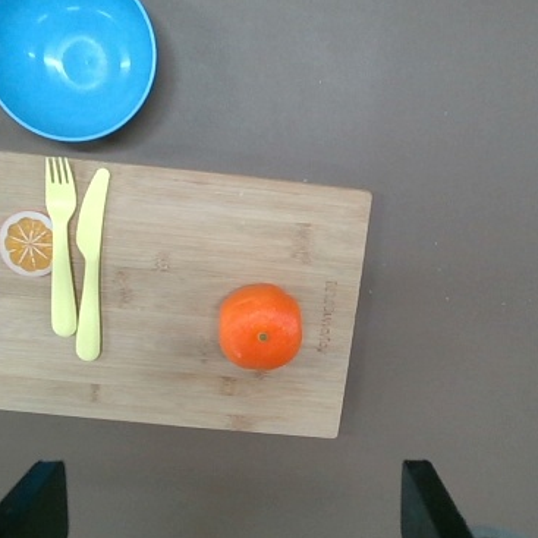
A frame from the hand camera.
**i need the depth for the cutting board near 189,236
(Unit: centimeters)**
50 cm

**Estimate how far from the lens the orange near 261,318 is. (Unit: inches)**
18 in

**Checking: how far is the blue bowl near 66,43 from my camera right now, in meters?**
0.47 m

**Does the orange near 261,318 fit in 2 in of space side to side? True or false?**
false

